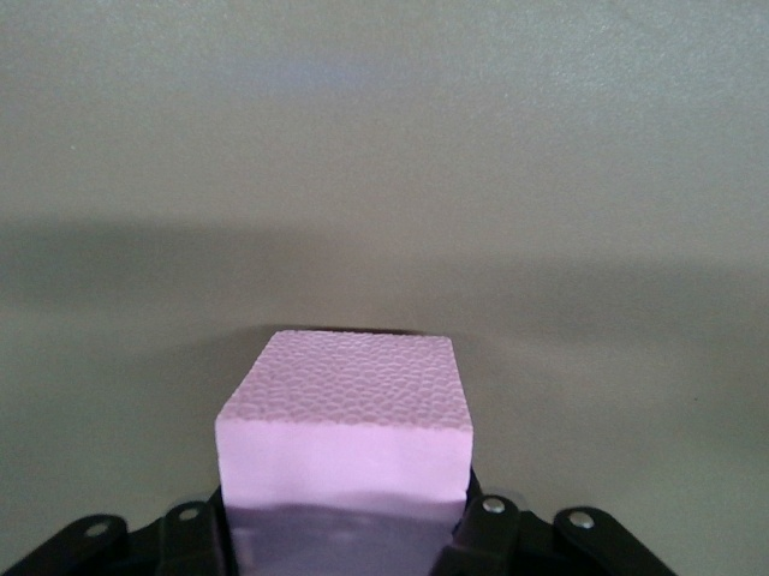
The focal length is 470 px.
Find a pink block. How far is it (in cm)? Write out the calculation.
Location: (345, 426)
Opposite edges: (219, 453), (470, 453)
Size in the image = 470 - 219 = 251 px
Actual size ~ 5.7 cm
Depth = focal length * actual size / size in the image = 470 * 5.7 / 251 = 10.7 cm
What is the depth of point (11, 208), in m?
0.167
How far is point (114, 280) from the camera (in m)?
0.174
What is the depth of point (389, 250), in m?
0.170
